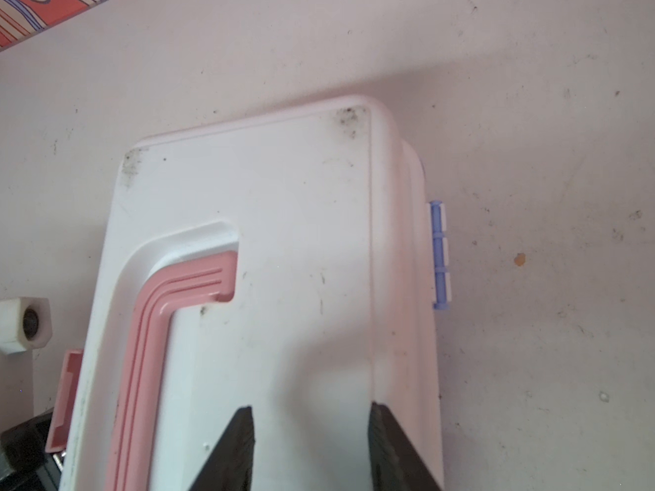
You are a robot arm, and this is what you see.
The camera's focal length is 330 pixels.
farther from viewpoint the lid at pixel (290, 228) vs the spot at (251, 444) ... lid at pixel (290, 228)
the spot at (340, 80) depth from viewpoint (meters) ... 0.289
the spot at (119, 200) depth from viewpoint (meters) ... 0.157
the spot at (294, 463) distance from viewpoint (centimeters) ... 10.5
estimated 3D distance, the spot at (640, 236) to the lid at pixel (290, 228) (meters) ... 0.207
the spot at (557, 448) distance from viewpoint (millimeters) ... 192
